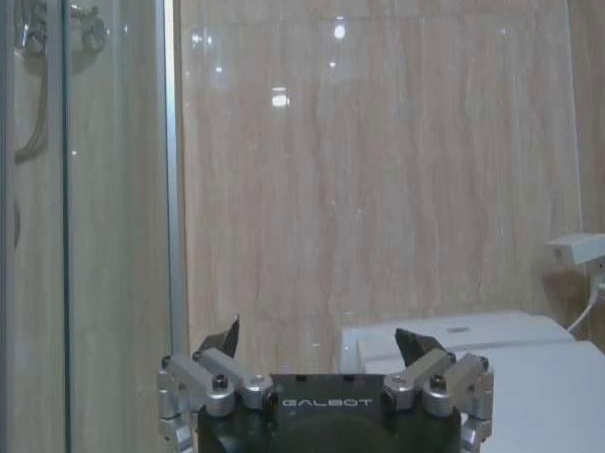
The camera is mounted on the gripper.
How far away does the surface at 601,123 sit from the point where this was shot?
79 cm from the camera.

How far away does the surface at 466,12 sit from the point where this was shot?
86 cm from the camera.

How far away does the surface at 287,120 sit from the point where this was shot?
79 cm from the camera.

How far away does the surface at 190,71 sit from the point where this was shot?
81 cm from the camera.

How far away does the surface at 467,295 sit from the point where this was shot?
77 cm from the camera.

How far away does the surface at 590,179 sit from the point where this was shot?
83 cm from the camera.

